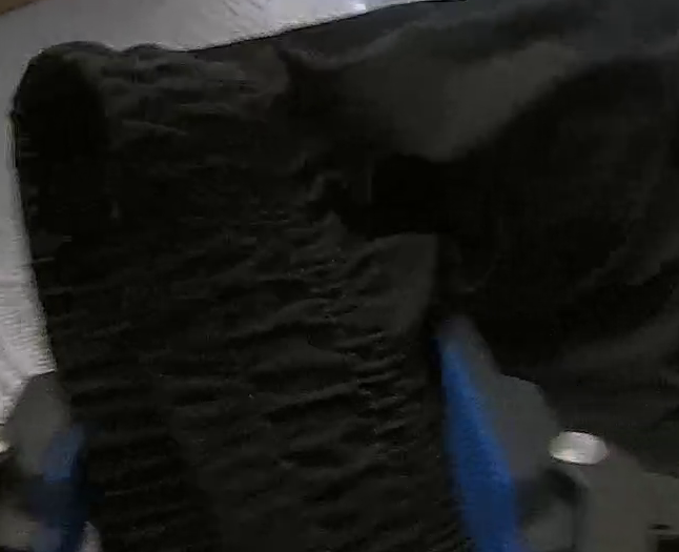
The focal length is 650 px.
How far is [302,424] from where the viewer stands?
107 millimetres

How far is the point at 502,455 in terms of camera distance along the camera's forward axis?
0.088 m

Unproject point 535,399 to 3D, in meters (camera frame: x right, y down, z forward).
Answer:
(0.032, 0.021, 0.100)

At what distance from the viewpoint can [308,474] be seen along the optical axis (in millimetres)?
105

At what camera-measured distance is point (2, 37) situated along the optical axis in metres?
0.155

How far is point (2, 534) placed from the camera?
69mm

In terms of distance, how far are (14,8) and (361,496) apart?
6.38 inches

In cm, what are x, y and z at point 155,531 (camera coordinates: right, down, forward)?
(-2.8, 4.2, 9.5)

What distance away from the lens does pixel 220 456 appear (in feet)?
0.332

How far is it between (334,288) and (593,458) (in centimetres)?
5.7

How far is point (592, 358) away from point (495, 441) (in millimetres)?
61

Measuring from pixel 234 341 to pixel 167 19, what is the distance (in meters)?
0.114

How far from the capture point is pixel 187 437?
0.101m

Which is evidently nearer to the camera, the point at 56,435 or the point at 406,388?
the point at 56,435

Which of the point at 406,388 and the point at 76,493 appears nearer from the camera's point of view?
the point at 76,493

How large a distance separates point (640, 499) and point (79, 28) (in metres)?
0.177

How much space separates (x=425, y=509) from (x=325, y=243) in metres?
0.053

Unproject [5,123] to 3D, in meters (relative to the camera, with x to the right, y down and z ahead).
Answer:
(-0.084, -0.036, 0.143)

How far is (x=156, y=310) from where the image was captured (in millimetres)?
107

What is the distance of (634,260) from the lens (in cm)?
14.6
